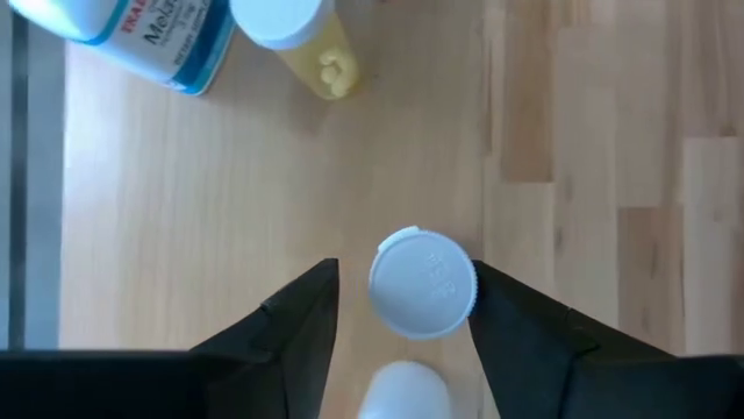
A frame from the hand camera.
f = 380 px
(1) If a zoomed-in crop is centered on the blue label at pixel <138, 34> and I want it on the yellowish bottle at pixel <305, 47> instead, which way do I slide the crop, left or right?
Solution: right
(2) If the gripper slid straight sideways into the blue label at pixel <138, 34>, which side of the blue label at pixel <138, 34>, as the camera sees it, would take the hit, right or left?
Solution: right
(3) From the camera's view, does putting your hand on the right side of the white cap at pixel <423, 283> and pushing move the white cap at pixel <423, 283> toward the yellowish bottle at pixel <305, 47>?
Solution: yes
